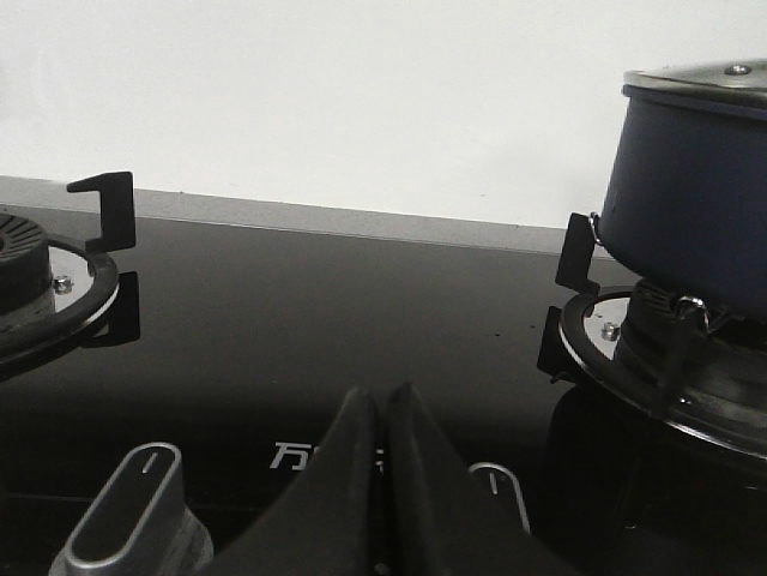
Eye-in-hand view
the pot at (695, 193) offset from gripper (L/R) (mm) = 132 right
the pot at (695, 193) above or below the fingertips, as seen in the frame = above
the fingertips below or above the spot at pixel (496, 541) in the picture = above
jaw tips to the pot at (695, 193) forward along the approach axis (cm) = 14.4
